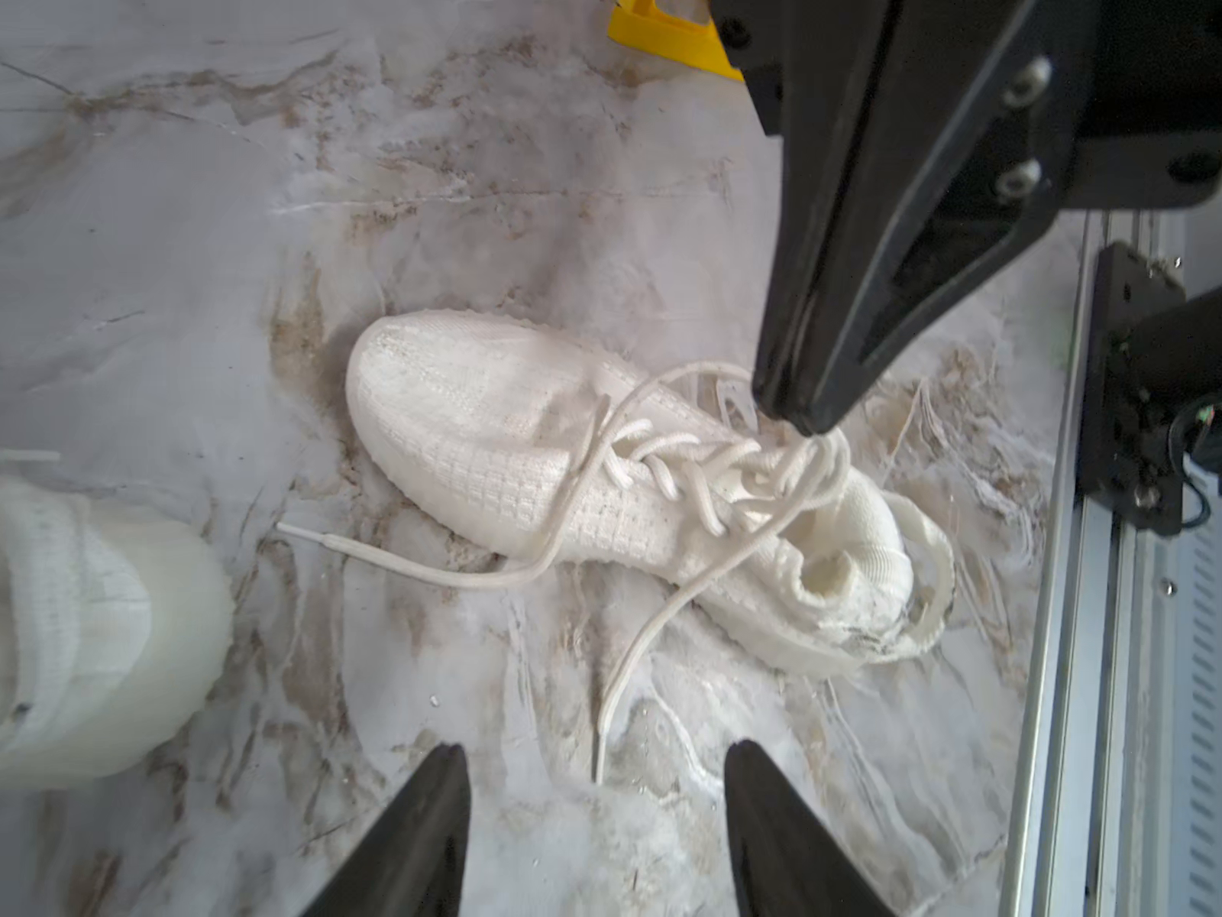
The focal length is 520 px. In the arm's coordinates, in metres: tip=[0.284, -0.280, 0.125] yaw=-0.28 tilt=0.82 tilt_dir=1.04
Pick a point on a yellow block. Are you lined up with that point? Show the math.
Yellow block: pixel (644, 33)
Going straight down, the gripper lands at: (524, 714)
Error right in the picture ≈ 0.052 m
Error up in the picture ≈ 0.339 m
Picture right, in the arm's axes = (cos(yaw), sin(yaw)) = (cos(-0.28), sin(-0.28)) = (0.961, -0.276)
Picture up, in the arm's axes = (-sin(yaw), cos(yaw)) = (0.276, 0.961)
Move = error right * picture right + error up * picture up = 0.052 * (0.961, -0.276) + 0.339 * (0.276, 0.961) = (0.144, 0.311) m
Goal = tip + move = (0.284, -0.280) + (0.144, 0.311) = (0.428, 0.031) m
Length of the move = sqrt(0.144^2 + 0.311^2) = 0.343 m
Lined up (within 0.02 m)? 0.343 >= 0.02, so no
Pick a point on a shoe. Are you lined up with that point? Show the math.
Shoe: pixel (532, 441)
Going straight down, the gripper lands at: (524, 714)
Error right in the picture ≈ -0.005 m
Error up in the picture ≈ 0.091 m
Picture right, in the arm's axes = (cos(yaw), sin(yaw)) = (cos(-0.28), sin(-0.28)) = (0.961, -0.276)
Picture up, in the arm's axes = (-sin(yaw), cos(yaw)) = (0.276, 0.961)
Move = error right * picture right + error up * picture up = -0.005 * (0.961, -0.276) + 0.091 * (0.276, 0.961) = (0.020, 0.089) m
Goal = tip + move = (0.284, -0.280) + (0.020, 0.089) = (0.304, -0.191) m
Length of the move = sqrt(0.020^2 + 0.089^2) = 0.091 m
Lined up (within 0.02 m)? 0.091 >= 0.02, so no
